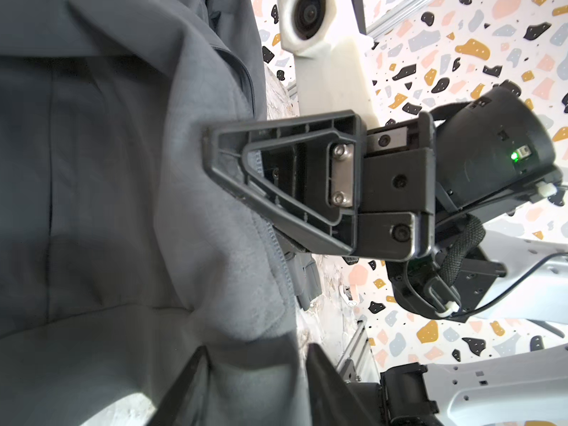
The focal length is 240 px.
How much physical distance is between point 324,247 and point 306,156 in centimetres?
4.3

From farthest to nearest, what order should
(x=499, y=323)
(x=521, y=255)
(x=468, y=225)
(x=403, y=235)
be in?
(x=499, y=323), (x=521, y=255), (x=468, y=225), (x=403, y=235)

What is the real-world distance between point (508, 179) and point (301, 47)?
143 mm

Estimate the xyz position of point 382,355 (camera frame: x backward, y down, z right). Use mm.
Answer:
(-702, 385, 278)

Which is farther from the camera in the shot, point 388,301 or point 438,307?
point 388,301

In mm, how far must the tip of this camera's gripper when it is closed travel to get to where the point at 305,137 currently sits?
89

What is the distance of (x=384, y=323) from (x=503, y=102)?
66.4 centimetres

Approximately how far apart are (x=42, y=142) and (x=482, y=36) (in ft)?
2.95

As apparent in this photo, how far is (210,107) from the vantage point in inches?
3.36

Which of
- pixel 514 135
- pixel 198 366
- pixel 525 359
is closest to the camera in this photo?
pixel 198 366

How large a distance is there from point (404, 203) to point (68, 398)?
19.5 centimetres

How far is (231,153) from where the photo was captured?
0.267 feet

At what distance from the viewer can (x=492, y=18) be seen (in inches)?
25.92

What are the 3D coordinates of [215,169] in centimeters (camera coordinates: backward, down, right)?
(-7.5, -1.3, -2.2)

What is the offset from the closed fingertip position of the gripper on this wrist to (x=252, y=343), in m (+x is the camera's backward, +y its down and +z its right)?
(0.010, -0.012, 0.000)

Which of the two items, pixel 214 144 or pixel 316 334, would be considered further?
pixel 316 334

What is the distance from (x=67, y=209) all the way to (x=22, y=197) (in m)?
0.02

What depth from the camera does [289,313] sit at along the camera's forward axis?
0.297 feet

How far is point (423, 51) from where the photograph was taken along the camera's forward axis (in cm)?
71.0

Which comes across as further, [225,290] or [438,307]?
[438,307]

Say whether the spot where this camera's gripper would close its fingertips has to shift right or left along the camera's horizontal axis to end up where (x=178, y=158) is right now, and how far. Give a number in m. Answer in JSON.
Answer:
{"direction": "left", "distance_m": 0.025}

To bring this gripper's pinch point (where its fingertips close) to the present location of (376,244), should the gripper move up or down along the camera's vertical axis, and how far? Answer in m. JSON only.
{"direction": "up", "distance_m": 0.042}

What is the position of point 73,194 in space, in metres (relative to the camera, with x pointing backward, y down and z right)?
(-0.131, -0.011, -0.128)

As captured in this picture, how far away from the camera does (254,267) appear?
0.09 meters

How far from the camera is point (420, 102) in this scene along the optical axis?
2.337 feet

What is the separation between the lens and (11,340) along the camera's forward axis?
0.328 ft

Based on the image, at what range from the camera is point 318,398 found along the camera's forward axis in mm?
74
